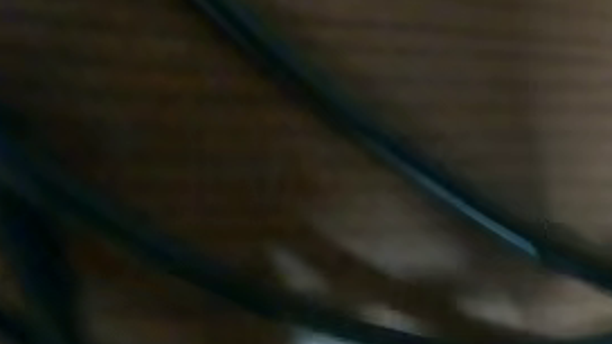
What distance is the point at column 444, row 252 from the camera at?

109 millimeters

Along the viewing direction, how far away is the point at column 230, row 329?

107 millimeters

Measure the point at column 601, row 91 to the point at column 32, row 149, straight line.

79 millimeters

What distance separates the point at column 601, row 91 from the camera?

108 millimeters

